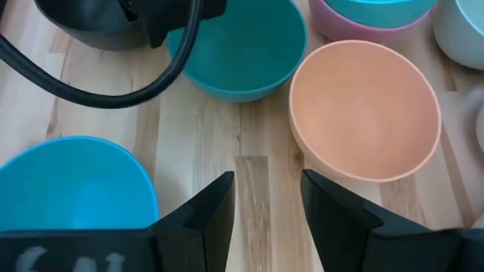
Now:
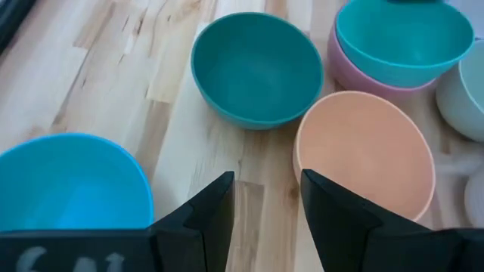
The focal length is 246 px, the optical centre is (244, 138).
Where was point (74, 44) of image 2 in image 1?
[50, 51]
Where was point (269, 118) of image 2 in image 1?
[260, 87]
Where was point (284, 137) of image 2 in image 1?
[279, 101]
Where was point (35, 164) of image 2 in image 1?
[34, 174]
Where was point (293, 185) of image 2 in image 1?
[296, 150]
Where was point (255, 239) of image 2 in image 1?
[266, 210]
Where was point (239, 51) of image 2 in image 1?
[217, 23]
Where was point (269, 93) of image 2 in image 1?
[256, 61]
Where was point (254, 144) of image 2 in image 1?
[250, 117]
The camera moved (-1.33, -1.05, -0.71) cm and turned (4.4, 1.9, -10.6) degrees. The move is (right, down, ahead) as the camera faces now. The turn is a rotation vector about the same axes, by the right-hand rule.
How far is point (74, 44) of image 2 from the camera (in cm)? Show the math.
Match in image 1: (50, 51)
Lens distortion: small
With the camera's turn undone = (50, 51) rotated by (-4.4, -1.9, 10.6) degrees = (60, 35)
Disparity in x = 60 − 74 = -14 px
Pixels from centre = 60 − 244 = -184 px
Depth = (focal length × move right − pixels from centre × move ahead) ÷ disparity = (246 × (-1.33) − (-184) × (-0.71)) ÷ (-14) = (-327.18 − 130.64) ÷ (-14) = -457.82 ÷ (-14) = 32.7 cm
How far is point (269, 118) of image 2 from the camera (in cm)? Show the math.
Match in image 1: (260, 87)
Lens distortion: small
With the camera's turn undone = (260, 87) rotated by (-4.4, -1.9, 10.6) degrees = (259, 109)
Disparity in x = 259 − 269 = -10 px
Pixels from centre = 259 − 244 = 15 px
Depth = (focal length × move right − pixels from centre × move ahead) ÷ disparity = (246 × (-1.33) − 15 × (-0.71)) ÷ (-10) = (-327.18 − (-10.65)) ÷ (-10) = -316.53 ÷ (-10) = 31.7 cm
